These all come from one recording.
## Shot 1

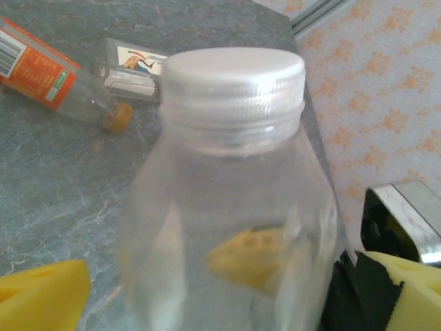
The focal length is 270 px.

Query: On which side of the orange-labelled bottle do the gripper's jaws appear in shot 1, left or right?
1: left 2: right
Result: 2
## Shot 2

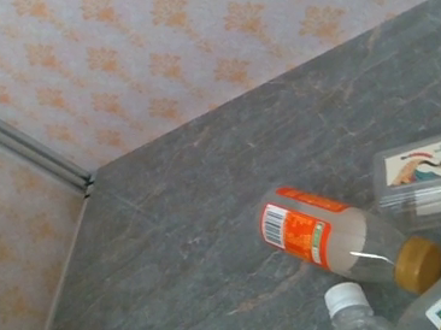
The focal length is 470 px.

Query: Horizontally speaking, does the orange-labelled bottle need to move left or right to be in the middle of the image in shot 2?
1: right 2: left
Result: 2
